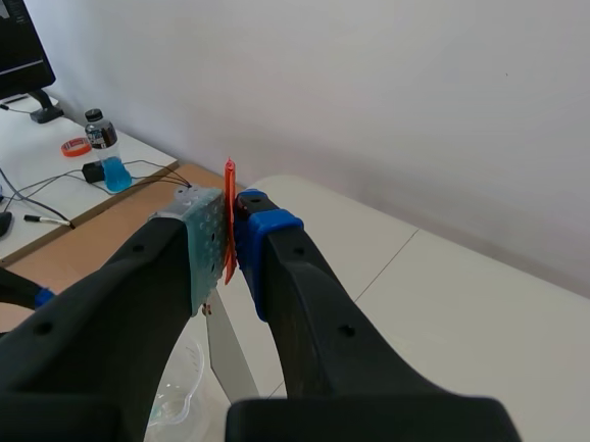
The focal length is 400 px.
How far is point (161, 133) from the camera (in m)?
1.21
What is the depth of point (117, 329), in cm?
7.4
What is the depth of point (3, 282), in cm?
23.5
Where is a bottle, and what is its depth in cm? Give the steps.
Location: (101, 133)
Opposite edges: (91, 109), (123, 190)
Size in pixels = √((123 − 91)² + (190 − 109)²) = 87 px
Actual size ≈ 22.9 cm
Depth = focal length × actual size / size in pixels = 400 × 22.9 / 87 = 105.3 cm
